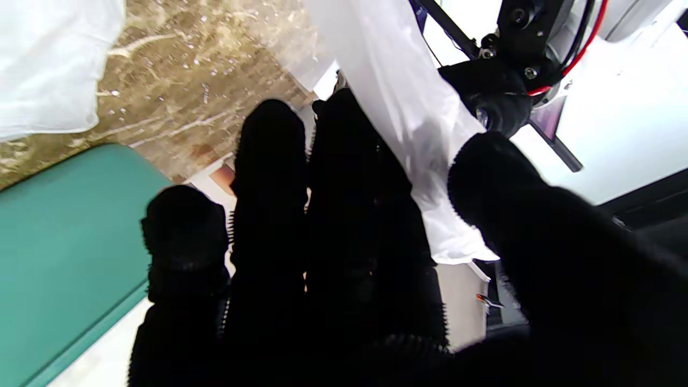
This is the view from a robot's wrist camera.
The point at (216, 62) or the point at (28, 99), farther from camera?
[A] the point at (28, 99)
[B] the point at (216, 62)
[B]
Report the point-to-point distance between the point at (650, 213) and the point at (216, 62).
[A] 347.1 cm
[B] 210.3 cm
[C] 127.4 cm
[A]
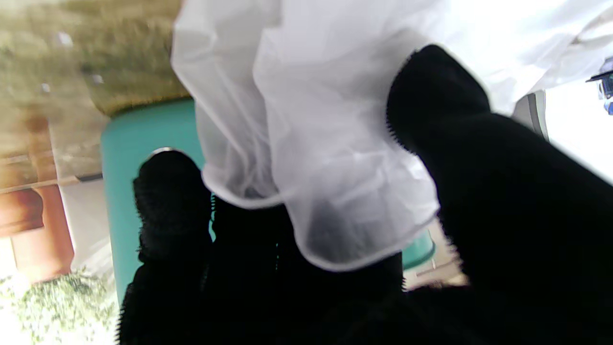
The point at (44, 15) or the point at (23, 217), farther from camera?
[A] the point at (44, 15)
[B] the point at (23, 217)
[B]
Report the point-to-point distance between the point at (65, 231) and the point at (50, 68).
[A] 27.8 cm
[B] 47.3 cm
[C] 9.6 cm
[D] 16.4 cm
[B]
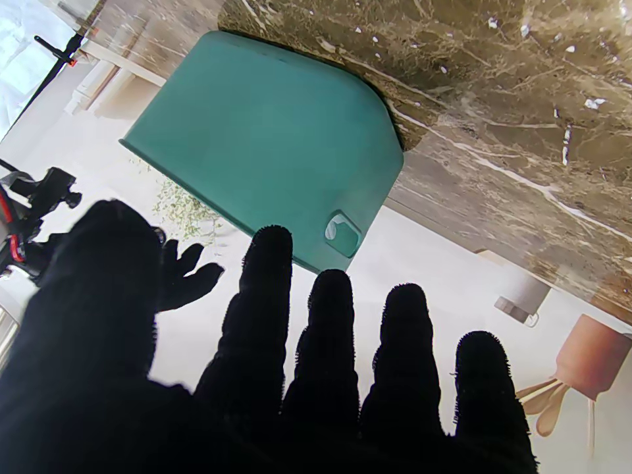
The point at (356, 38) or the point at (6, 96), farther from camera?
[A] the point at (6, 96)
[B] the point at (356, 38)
[A]
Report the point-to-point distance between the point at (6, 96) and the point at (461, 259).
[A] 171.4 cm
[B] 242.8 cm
[A]
